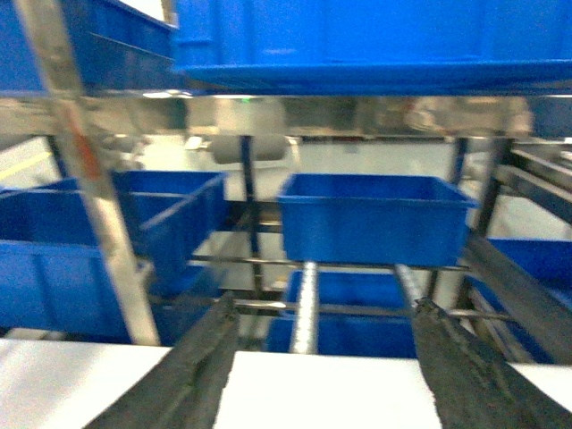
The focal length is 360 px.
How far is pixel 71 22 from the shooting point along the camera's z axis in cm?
32.2

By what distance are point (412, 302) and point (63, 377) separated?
0.626m

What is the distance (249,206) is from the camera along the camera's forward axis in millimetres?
1169

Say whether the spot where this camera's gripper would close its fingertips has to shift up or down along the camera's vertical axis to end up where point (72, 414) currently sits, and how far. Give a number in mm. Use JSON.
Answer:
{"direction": "down", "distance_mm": 217}

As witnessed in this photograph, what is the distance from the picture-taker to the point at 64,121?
35.7 centimetres

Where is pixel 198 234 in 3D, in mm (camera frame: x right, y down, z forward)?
(-240, 35, 929)

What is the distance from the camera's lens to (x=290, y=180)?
1042 millimetres

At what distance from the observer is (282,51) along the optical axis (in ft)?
0.992

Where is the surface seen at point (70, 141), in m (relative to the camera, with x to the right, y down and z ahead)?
(-0.229, -0.083, 0.367)

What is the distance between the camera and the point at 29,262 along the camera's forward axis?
56.9cm

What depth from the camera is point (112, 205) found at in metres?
0.404

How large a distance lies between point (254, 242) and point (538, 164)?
842 mm

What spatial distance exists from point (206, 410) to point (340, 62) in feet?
0.944

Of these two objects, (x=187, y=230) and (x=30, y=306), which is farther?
(x=187, y=230)

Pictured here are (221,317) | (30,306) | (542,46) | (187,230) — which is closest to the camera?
(221,317)

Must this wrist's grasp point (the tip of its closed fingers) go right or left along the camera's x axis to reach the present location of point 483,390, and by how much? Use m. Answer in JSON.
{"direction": "right", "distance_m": 0.028}

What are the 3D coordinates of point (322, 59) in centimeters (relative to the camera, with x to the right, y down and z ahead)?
(2.6, -13.6, 29.8)

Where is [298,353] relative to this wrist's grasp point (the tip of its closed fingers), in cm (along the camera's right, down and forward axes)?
(0.4, 19.5, 48.2)

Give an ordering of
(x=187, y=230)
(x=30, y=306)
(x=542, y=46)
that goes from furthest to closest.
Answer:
(x=187, y=230) → (x=30, y=306) → (x=542, y=46)

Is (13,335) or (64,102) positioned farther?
(13,335)

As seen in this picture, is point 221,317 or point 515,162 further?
point 515,162

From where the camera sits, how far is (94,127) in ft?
1.175

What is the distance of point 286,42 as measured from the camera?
300mm

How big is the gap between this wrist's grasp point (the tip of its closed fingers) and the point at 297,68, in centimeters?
24.4

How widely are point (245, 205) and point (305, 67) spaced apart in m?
0.910

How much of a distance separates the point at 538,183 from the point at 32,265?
1.055 m

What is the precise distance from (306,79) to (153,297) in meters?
0.356
